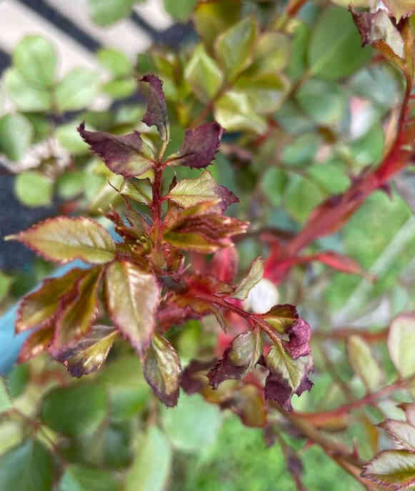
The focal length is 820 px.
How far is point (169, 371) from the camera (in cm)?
21.7
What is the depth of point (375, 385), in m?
0.34
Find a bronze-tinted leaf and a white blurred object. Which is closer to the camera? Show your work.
Bronze-tinted leaf: pixel (69, 240), depth: about 20.3 cm
White blurred object: pixel (261, 297), depth: about 30.2 cm
Comparison: 20.3 < 30.2
Closer: bronze-tinted leaf
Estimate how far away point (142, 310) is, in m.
0.19
